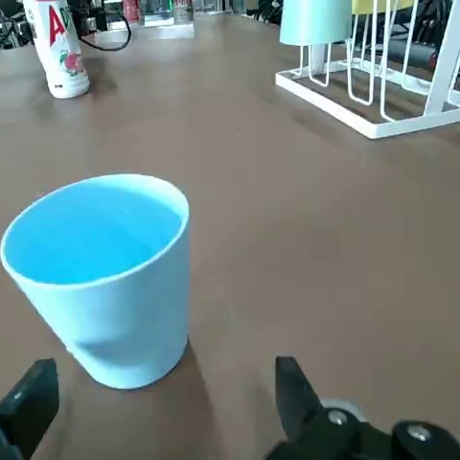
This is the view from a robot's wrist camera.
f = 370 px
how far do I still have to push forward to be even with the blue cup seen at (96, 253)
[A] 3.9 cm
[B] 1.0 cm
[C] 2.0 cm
A
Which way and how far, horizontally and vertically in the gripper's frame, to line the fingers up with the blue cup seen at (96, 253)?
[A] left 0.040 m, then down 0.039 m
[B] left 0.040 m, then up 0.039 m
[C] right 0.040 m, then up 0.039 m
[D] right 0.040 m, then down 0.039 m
B
